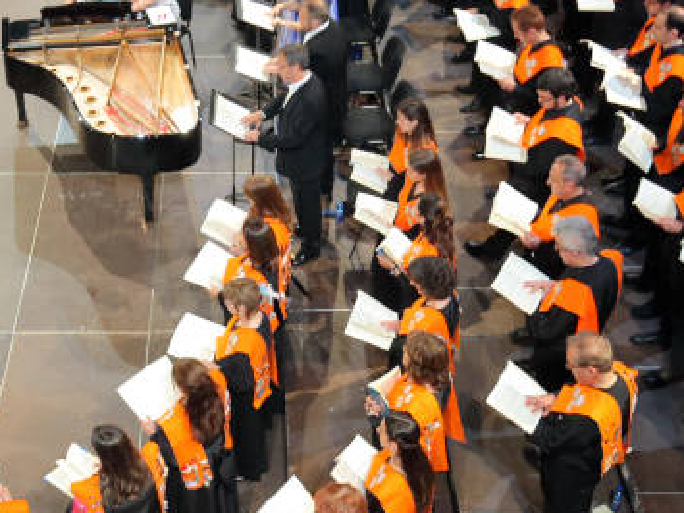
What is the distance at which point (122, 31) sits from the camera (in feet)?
30.3

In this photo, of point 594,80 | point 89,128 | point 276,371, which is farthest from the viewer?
point 594,80

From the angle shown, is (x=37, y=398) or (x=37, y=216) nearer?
(x=37, y=398)

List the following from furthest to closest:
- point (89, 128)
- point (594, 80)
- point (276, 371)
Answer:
point (594, 80) > point (89, 128) > point (276, 371)

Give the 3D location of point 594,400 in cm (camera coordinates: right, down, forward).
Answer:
(116, 66, 572)

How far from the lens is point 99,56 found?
29.9 feet

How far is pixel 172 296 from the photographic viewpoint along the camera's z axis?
8386mm

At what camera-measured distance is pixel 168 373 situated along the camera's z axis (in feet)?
19.9

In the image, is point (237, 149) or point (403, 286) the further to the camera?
point (237, 149)

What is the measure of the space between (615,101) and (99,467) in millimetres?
4482

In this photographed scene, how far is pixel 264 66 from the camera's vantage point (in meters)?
7.92

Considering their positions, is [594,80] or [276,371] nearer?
[276,371]

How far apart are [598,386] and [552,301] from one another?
94cm

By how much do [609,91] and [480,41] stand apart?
4.00ft

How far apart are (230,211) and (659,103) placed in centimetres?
319

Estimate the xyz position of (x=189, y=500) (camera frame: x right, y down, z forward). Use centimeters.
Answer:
(-78, 123, 614)

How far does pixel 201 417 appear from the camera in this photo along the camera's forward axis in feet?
18.6

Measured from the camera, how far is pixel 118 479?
5.45 meters

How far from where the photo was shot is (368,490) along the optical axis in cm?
551

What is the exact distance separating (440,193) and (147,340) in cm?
233

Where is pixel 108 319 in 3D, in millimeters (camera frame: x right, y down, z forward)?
(-1598, 428, 8170)

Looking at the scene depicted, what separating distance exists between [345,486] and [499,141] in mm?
3541

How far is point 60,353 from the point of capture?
7.89 meters
